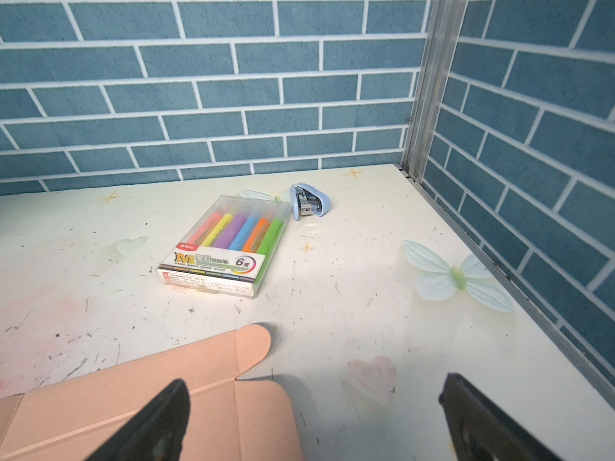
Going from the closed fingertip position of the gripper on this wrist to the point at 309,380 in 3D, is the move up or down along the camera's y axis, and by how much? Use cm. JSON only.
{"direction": "down", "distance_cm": 5.0}

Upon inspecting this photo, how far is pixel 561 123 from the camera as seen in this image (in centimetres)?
25.2

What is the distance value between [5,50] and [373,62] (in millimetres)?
495

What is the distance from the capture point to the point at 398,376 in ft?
0.626

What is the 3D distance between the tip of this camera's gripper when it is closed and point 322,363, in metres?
0.115

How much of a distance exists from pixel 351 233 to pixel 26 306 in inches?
13.27

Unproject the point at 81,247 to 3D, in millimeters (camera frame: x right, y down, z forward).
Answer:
(-268, 19, 314)

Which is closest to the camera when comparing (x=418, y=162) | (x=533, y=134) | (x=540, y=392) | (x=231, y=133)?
(x=540, y=392)

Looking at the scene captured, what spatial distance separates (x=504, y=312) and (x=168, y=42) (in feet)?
1.644

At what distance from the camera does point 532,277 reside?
0.295 m

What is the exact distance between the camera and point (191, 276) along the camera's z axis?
0.818 feet

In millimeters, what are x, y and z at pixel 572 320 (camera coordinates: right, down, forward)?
(269, 85, 254)

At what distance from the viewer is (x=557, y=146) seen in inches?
10.11

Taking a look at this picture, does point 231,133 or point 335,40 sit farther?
point 231,133

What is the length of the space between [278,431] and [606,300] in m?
0.298

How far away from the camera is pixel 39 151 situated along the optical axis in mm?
421

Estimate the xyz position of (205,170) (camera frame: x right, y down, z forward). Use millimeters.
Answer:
(-182, -99, 475)

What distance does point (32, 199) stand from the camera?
1.319 feet

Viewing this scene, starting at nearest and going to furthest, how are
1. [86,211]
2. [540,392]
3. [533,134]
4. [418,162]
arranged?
1. [540,392]
2. [533,134]
3. [86,211]
4. [418,162]

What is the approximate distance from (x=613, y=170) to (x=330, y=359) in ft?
0.909

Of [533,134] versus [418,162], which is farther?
[418,162]

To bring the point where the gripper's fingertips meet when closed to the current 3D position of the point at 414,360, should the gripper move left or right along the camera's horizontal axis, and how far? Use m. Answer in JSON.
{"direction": "right", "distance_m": 0.084}

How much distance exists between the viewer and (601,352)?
0.231 meters

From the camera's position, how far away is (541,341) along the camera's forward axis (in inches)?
8.28

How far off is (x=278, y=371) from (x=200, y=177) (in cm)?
38.4

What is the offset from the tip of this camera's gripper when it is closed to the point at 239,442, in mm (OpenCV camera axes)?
(-43, 69, 66)

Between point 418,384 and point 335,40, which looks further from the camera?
point 335,40
